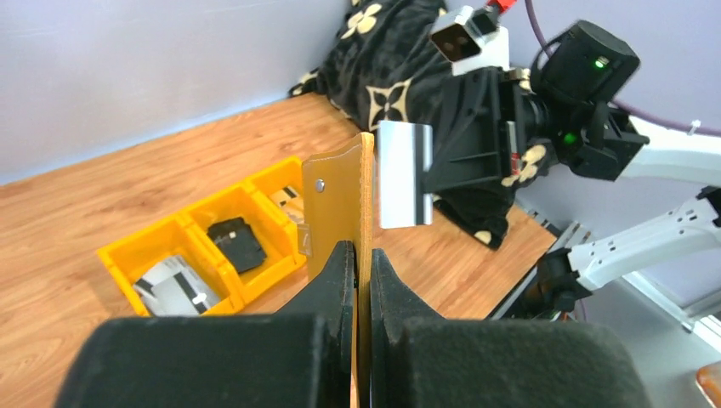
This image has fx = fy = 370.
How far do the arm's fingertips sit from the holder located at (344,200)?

2.8 cm

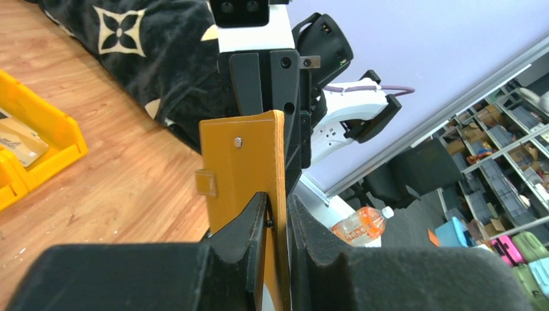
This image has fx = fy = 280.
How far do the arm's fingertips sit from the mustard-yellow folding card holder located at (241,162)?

2.8 cm

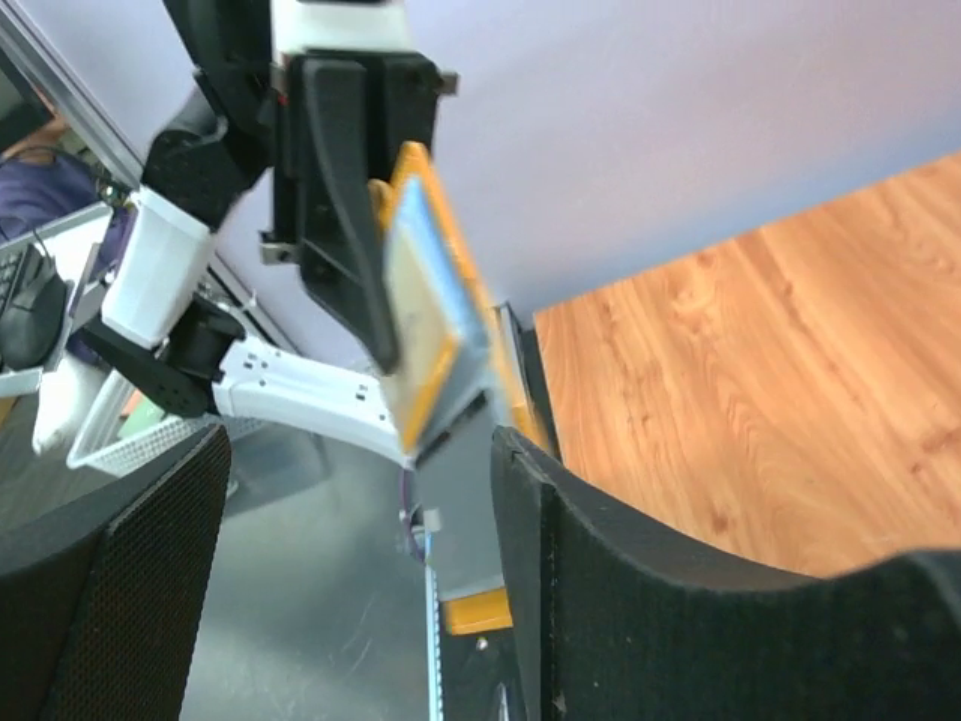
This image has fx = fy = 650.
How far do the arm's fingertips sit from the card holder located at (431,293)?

7.8 cm

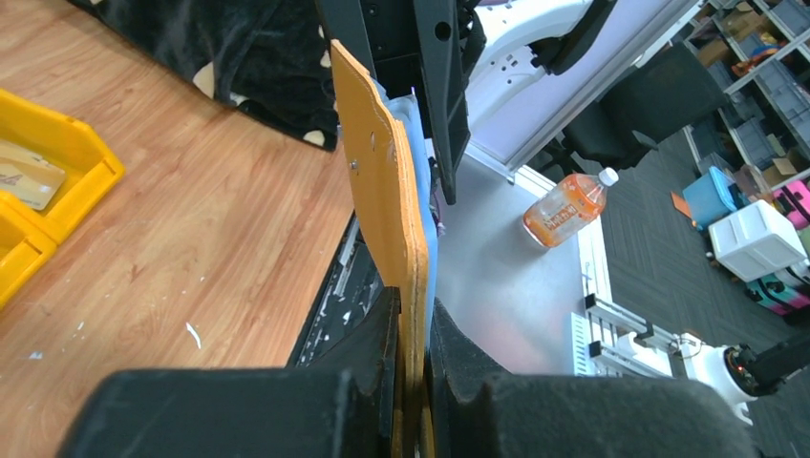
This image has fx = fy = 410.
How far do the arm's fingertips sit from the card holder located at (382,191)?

3.7 cm

